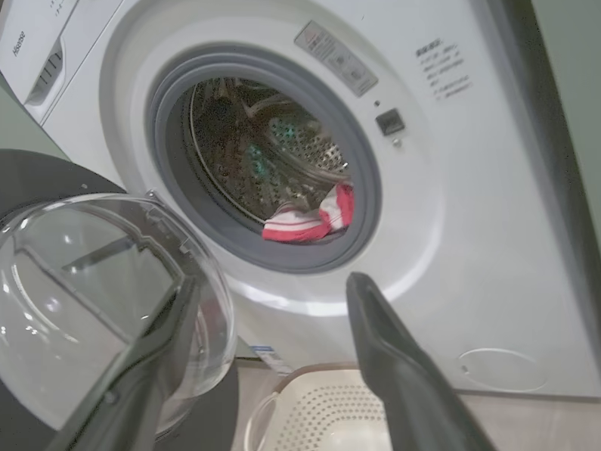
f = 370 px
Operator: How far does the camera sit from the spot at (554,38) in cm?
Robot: about 29.6 cm
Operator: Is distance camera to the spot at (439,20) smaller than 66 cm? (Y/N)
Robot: Y
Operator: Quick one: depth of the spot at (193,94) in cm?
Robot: about 50.7 cm
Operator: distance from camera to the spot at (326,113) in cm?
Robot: about 40.8 cm
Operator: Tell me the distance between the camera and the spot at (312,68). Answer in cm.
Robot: about 38.7 cm
